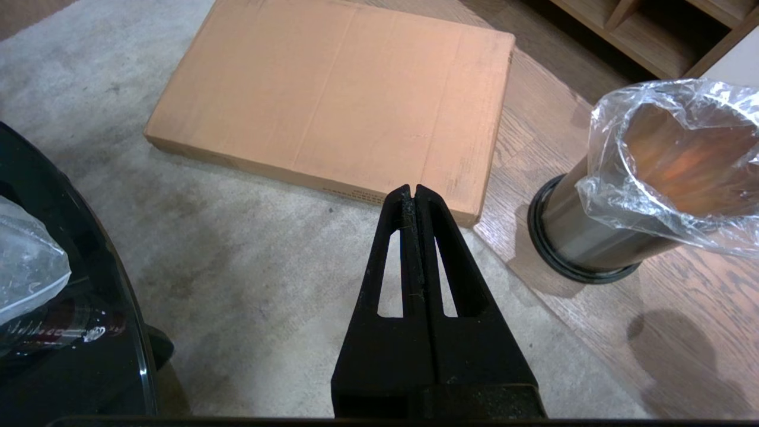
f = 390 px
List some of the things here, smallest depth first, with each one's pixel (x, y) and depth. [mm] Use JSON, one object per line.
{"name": "clear plastic bag", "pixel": [34, 268], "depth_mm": 309}
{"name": "clear plastic bag", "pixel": [676, 160], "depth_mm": 591}
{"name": "gray rug", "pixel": [254, 281], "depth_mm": 754}
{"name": "wooden shelf", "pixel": [668, 38], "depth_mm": 769}
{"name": "brown cardboard box", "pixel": [348, 99], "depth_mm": 811}

